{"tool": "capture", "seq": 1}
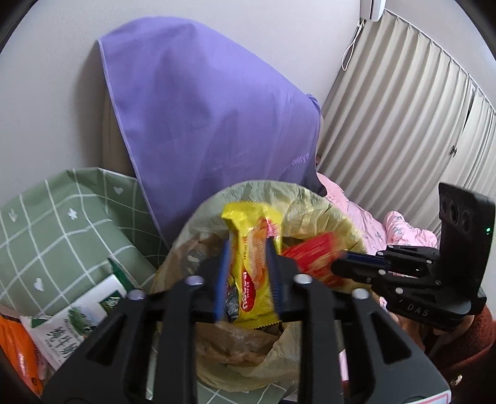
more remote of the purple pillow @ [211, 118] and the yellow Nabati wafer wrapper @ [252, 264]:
purple pillow
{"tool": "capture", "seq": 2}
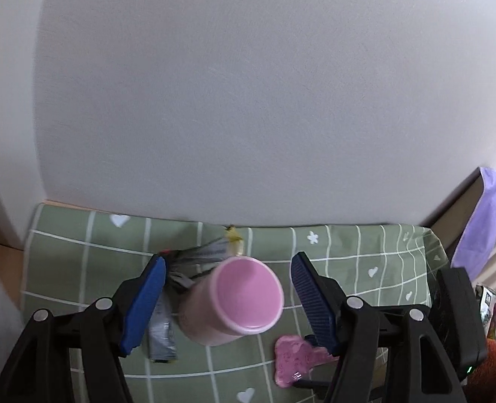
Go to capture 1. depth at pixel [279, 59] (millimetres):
493
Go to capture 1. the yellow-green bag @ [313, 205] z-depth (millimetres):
236
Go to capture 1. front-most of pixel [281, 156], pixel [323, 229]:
pixel [323, 229]
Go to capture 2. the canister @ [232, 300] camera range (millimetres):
115
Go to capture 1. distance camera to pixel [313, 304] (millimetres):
63
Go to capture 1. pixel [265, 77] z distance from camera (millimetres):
315
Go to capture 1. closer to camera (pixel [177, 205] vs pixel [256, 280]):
pixel [256, 280]
